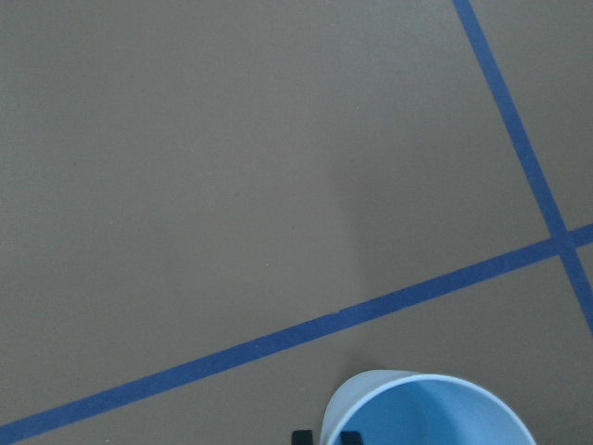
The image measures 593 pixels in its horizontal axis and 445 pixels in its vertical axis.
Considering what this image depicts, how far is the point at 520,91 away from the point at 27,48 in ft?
0.961

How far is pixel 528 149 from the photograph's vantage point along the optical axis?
0.828 feet

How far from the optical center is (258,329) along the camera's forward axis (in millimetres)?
231

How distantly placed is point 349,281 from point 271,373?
64 mm

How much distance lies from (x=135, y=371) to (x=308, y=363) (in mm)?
91

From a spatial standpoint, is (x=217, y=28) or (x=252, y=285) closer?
(x=252, y=285)

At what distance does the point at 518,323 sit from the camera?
9.29 inches

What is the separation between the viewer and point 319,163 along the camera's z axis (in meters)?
0.246

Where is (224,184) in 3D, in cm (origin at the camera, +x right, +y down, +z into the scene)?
(-4.0, -2.2, 24.2)

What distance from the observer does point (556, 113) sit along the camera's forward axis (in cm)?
25.6

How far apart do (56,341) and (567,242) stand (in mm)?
286

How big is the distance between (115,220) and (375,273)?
0.147m

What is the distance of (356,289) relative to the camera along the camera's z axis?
0.773ft

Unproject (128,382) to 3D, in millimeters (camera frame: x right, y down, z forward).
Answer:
(-88, 83, 225)

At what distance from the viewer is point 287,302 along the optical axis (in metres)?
0.233

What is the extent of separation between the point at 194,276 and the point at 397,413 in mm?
130

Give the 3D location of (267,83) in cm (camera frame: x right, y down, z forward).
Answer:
(-1.7, -8.2, 25.2)

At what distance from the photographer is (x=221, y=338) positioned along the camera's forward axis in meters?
0.230

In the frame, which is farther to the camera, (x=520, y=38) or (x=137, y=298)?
(x=520, y=38)

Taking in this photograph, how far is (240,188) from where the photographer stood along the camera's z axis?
0.242 meters
